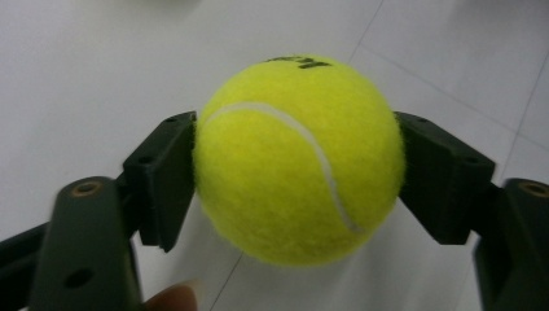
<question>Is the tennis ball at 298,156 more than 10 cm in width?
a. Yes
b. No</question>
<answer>b. No</answer>
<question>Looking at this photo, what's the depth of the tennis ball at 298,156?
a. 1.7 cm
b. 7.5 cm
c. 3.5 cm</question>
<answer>b. 7.5 cm</answer>
